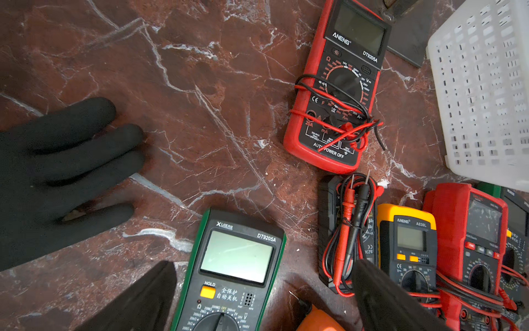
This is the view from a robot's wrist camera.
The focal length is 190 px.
After swapping the green multimeter at <239, 244> with the black glove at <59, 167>, is the black glove on the right or left side of the green multimeter at <239, 244>, as seen by the camera? Answer: right
To widen the gap between the black glove and the red-cased multimeter at <469, 214> by nudging only the red-cased multimeter at <469, 214>, which side of the red-cased multimeter at <469, 214> do you touch, left or right, in the camera's view? Answer: left
With one ping from a sonar on the camera, would it pick up the echo off the black glove after the one off the red-cased multimeter at <469, 214>? Answer: no
If the red-cased multimeter at <469, 214> were knocked directly away from the red multimeter at <331, 123>, would it slide toward the left or right edge of the picture? Answer: right
If this photo were rotated 180 degrees, which would then sit nearer the top edge, the black glove or the green multimeter at <239, 244>? Answer: the green multimeter
If the aim is to nudge the green multimeter at <239, 244> so it ends up nearer the red multimeter at <331, 123>, should the gripper contact the green multimeter at <239, 244> on its left or right side from the camera's perspective? Answer: left
